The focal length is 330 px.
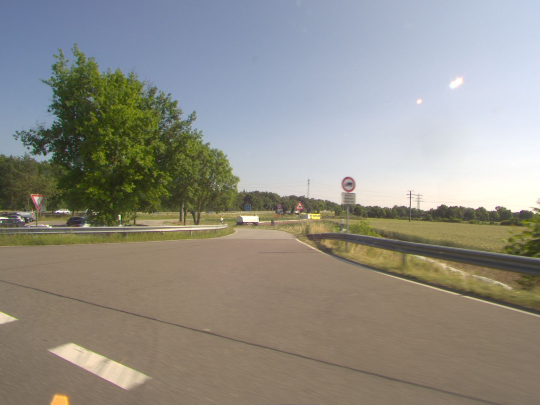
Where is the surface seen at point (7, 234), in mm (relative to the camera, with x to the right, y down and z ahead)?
(-11737, 1369, 15362)

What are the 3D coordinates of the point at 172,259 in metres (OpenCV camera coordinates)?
(-3.01, 1.72, 10.44)

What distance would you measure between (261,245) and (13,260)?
28.4 feet

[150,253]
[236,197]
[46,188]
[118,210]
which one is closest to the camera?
[150,253]

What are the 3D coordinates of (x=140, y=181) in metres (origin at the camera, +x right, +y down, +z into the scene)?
(-8.02, -1.24, 21.01)

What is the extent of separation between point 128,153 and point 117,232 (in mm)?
4327

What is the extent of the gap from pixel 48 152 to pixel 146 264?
14031 millimetres

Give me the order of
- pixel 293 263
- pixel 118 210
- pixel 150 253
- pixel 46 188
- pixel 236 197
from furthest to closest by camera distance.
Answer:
pixel 46 188 > pixel 236 197 > pixel 118 210 > pixel 150 253 > pixel 293 263

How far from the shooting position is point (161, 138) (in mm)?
21470

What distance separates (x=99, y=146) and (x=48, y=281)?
1184 centimetres

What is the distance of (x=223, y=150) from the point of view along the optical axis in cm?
3691

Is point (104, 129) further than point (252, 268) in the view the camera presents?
Yes

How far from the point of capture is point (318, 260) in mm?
10480

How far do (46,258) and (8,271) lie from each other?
226 cm

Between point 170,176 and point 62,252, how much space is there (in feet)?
33.5

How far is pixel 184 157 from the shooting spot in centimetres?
2160

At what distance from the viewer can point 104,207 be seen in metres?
19.9

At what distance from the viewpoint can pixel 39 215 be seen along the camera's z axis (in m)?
74.7

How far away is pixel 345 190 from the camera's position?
12.7 metres

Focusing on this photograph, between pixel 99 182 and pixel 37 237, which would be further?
pixel 99 182

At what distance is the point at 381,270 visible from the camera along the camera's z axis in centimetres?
858

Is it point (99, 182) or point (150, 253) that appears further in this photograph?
point (99, 182)

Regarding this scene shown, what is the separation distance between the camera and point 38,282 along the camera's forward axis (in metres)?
7.05
